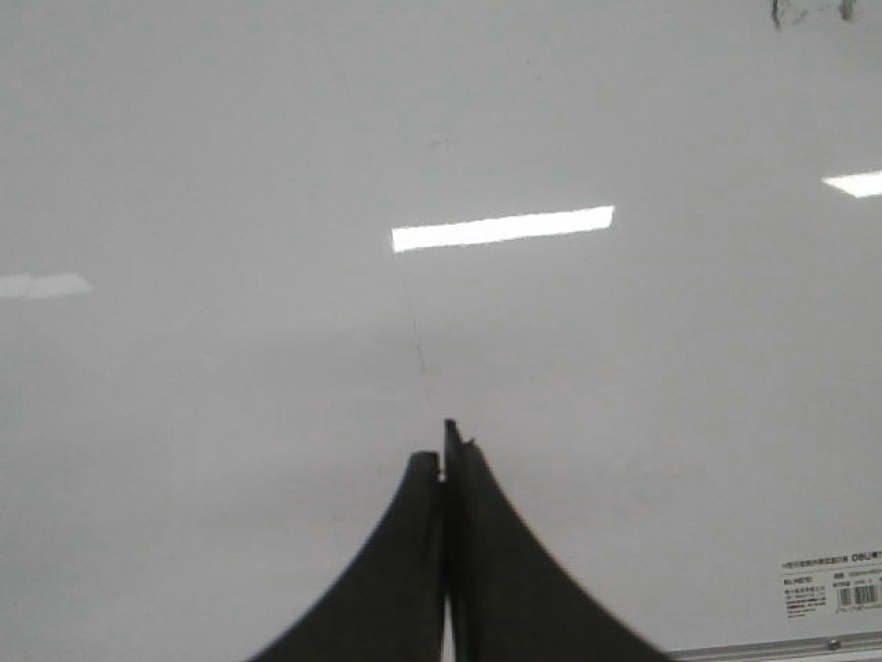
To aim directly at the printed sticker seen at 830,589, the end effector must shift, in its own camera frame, down.
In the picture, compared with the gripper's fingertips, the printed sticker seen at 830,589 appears lower.
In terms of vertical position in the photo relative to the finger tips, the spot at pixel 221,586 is further down.
